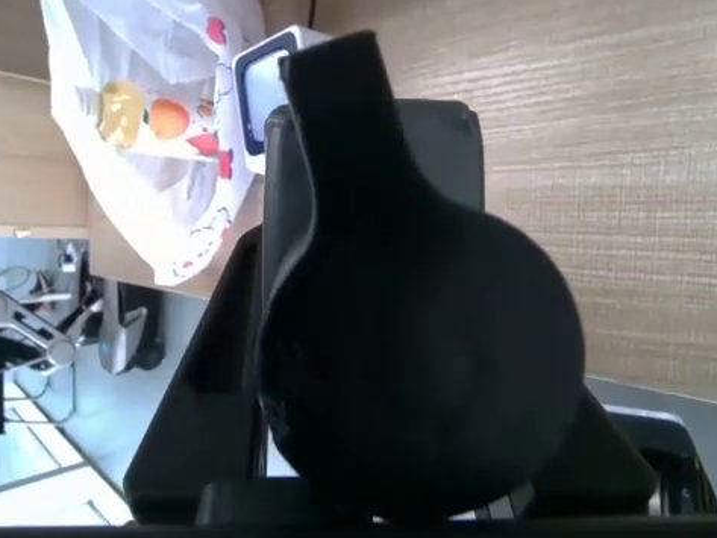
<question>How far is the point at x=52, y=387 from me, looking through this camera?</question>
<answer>around 312.0 cm</answer>
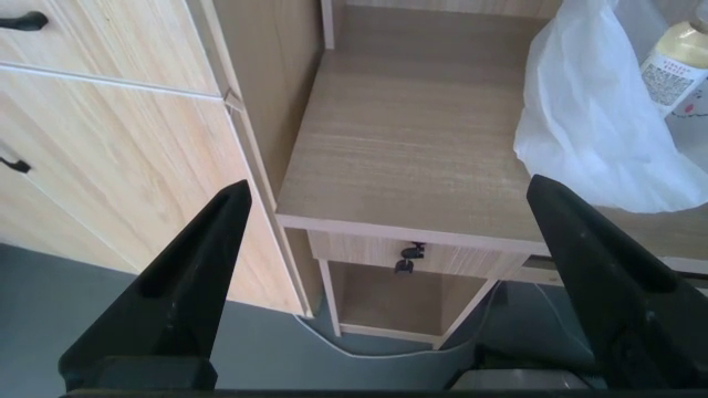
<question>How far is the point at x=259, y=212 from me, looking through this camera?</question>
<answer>around 54.0 cm</answer>
